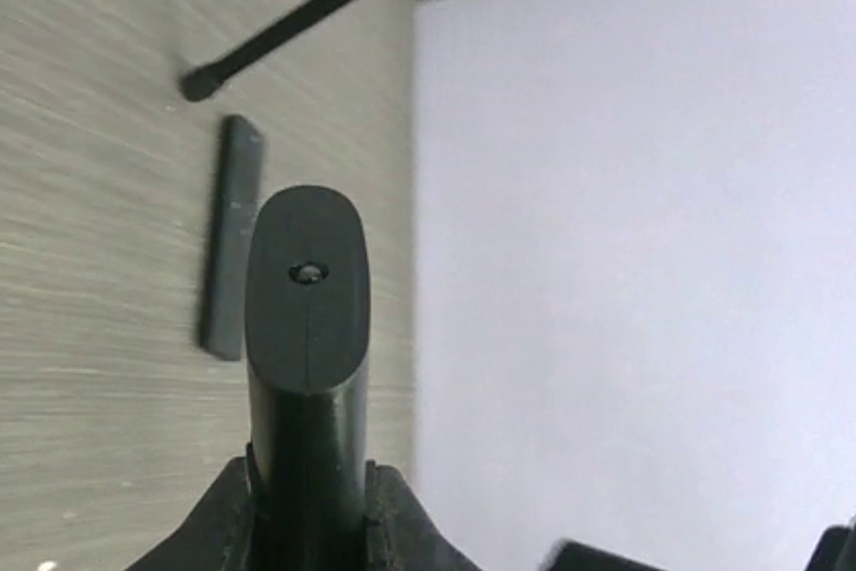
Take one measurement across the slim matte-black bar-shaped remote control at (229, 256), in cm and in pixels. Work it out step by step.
Physical span ≈ 15.3 cm
Edge pixels: (219, 357), (244, 120)
Span in the image = √((244 − 219)² + (357 − 120)²) = 238 px
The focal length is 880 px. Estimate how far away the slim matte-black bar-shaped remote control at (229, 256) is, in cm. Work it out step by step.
Distance = focal length × physical span ÷ span in the image = 880 × 15.3 ÷ 238 = 56.6 cm
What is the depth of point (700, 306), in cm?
79.2
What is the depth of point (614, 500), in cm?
81.2
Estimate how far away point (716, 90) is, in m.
0.797
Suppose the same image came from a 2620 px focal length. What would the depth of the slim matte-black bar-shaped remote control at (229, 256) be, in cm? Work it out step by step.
Distance = focal length × physical span ÷ span in the image = 2620 × 15.3 ÷ 238 = 168.4 cm
